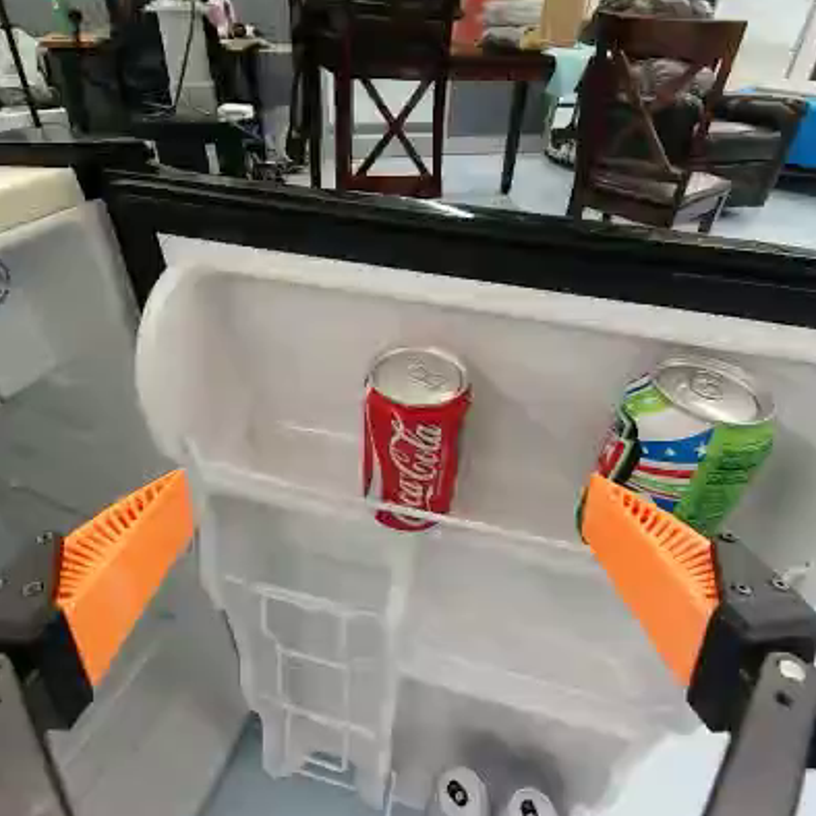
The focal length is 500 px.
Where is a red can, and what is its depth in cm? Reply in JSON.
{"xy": [419, 390], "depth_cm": 25.3}
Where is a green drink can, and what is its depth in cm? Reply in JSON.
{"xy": [690, 435], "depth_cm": 21.9}
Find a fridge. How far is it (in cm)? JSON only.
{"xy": [193, 324], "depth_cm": 29.2}
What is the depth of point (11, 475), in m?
0.560
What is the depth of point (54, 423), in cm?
45.2
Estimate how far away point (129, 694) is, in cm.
64.8
